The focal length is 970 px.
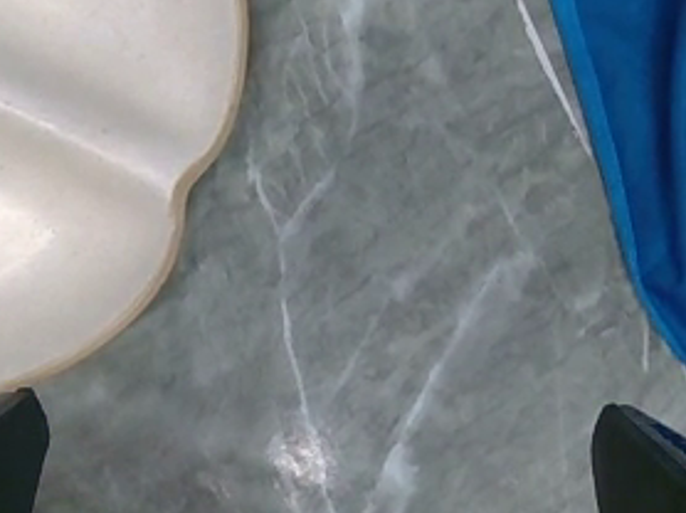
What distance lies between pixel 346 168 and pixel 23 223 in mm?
107

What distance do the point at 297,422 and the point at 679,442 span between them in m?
0.229

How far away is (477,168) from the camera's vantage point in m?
0.340

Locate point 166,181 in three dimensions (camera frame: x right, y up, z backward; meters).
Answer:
(-0.052, 0.022, -0.289)

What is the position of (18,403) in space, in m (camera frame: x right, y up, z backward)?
(-0.048, -0.022, -0.141)

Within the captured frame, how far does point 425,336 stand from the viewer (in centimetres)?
34.4

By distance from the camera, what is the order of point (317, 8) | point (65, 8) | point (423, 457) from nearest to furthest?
1. point (65, 8)
2. point (317, 8)
3. point (423, 457)

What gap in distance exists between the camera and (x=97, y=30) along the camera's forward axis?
0.972 ft

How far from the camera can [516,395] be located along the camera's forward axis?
351 millimetres

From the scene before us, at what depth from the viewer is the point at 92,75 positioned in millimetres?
295

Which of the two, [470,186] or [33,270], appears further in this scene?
[470,186]

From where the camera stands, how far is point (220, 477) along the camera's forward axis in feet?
1.108

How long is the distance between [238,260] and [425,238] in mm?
66

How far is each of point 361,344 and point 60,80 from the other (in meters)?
0.133

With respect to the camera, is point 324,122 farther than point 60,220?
Yes

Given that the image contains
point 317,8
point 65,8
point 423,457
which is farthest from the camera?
point 423,457

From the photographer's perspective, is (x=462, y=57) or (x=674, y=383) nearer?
(x=462, y=57)

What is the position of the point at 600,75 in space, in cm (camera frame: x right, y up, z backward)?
(9.0, 6.3, -34.1)

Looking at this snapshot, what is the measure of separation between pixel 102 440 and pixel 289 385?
0.067m

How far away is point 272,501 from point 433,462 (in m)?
0.060

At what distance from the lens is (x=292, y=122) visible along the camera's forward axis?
1.080ft

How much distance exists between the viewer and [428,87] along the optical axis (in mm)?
335

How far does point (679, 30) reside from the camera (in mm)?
322
